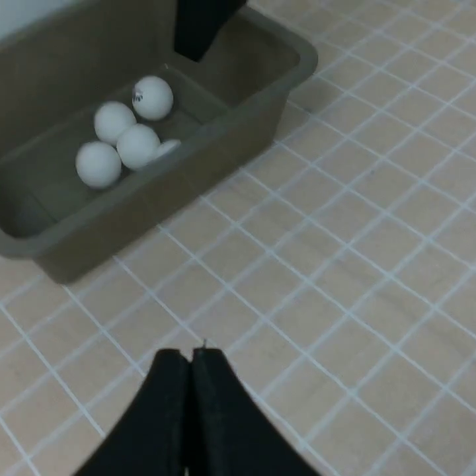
Jaw opening for the ball at (152, 91)? No need to be exact.
Around 4 cm.
Estimate how far from the lens the ball at (152, 91) is. No need to be exact.
Around 57 cm.
